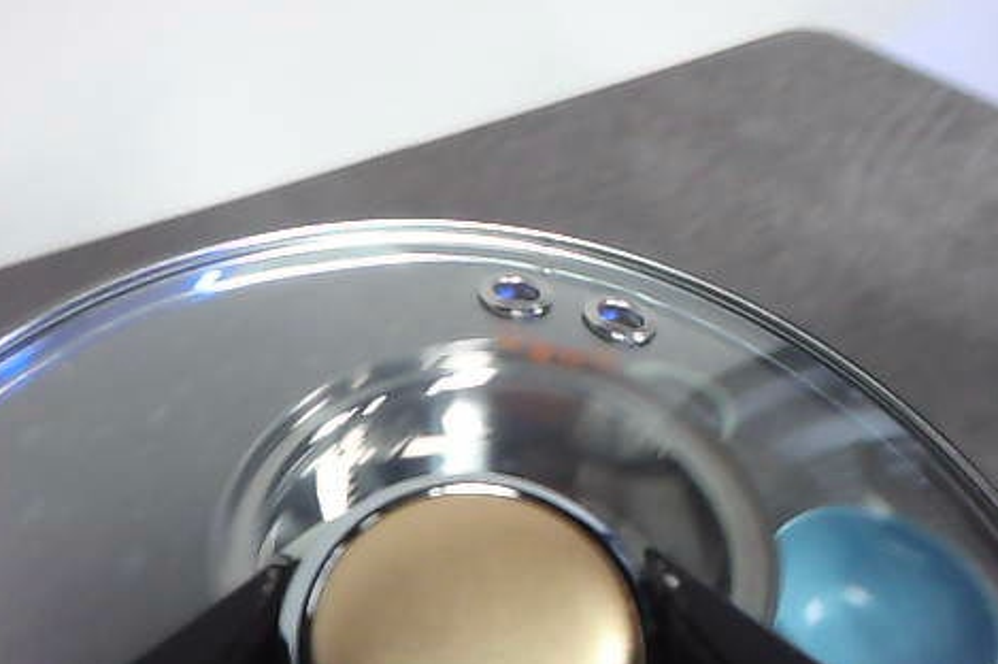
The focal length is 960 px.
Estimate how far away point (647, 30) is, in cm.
99.9
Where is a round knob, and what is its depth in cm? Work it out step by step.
Location: (475, 652)
Opposite edges: (309, 656), (641, 656)
Size in pixels = 641 − 309 = 332 px
Physical size ≈ 3.4 cm
Depth = focal length × physical size ÷ size in pixels = 960 × 3.4 ÷ 332 = 9.8 cm
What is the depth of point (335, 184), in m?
0.89
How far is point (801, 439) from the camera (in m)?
0.21
